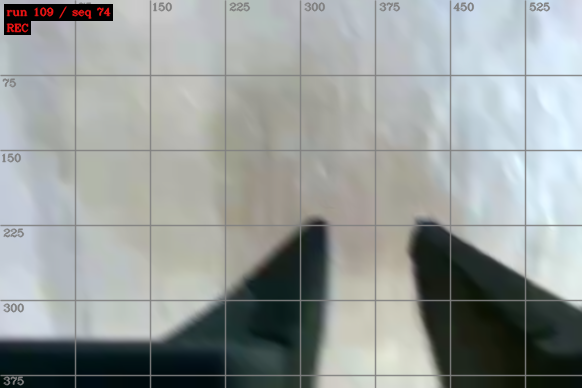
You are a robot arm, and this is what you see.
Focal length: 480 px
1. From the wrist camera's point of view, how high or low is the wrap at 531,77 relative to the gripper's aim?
up: 0.037 m
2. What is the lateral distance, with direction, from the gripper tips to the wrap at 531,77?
right: 0.032 m
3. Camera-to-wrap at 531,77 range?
about 0.106 m
